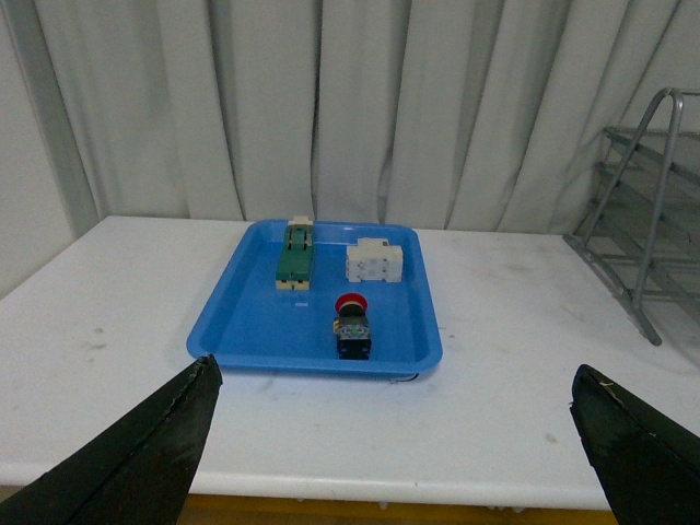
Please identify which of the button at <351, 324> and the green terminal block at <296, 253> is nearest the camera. the button
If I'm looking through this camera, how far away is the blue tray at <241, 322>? approximately 523 mm
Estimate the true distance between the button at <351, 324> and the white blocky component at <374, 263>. approximately 144 mm
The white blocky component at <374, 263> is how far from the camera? approximately 595 mm
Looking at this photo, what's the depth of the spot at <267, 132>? approximately 648 mm
